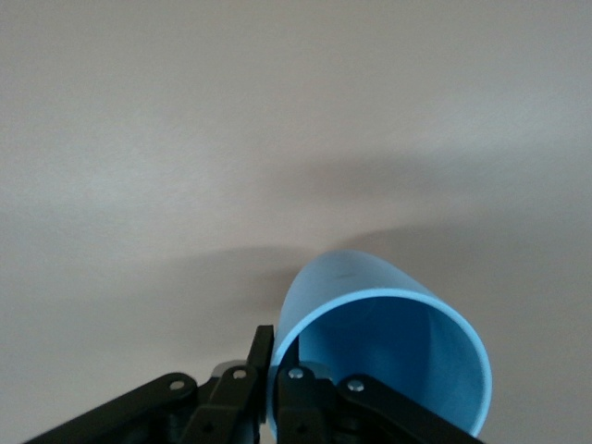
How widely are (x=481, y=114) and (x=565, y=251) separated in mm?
123

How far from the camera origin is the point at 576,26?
0.249 metres

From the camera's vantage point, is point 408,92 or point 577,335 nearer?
point 408,92

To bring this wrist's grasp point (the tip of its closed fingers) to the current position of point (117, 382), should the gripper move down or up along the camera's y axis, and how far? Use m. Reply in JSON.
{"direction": "down", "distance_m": 0.055}

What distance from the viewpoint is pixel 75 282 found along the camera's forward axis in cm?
25.7

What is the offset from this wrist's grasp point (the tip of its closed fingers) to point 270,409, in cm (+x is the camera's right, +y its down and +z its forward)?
(0.1, -0.1, -4.5)

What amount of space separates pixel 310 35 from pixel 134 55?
0.392ft

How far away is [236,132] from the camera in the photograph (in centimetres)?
24.9

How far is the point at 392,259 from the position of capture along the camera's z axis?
265 millimetres

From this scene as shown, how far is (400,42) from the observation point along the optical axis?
0.806 ft

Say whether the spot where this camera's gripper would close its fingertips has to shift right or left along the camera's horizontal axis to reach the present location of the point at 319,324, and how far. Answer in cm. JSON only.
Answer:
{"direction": "right", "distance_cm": 2.4}

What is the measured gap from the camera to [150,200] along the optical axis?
252 mm

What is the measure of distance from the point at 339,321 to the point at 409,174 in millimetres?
115

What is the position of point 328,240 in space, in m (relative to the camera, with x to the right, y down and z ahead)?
(0.022, 0.011, 0.261)

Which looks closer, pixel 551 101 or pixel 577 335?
pixel 551 101

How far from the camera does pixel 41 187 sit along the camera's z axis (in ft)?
0.812

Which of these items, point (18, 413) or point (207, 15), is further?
point (18, 413)

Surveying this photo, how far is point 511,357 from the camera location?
279 mm

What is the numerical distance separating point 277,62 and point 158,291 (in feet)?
0.600

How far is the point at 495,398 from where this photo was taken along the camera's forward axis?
0.927 ft

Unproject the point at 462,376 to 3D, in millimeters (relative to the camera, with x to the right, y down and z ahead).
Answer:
(63, 58, 138)

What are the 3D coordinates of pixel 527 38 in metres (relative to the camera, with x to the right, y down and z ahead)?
(0.160, -0.131, 0.249)

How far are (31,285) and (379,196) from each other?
0.258 meters

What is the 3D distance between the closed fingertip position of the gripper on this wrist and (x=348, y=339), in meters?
0.068

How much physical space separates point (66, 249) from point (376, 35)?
0.868 feet
